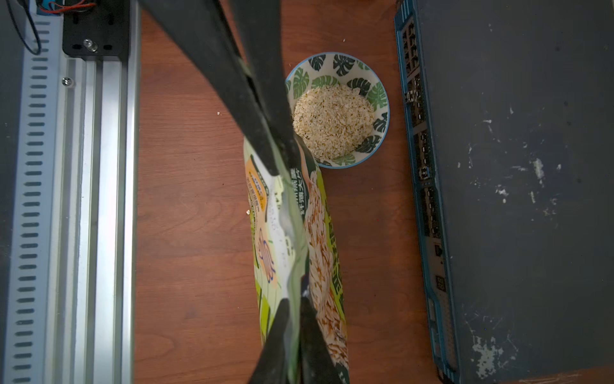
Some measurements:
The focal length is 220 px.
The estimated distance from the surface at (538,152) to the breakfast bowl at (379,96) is 8.5 inches.
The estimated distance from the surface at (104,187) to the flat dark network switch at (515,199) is 19.4 inches.
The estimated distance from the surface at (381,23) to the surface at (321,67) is 5.7 inches.
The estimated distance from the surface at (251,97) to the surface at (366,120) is 8.6 inches.
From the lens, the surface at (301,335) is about 2.6 inches away.
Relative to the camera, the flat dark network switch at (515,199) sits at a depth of 10.2 inches.
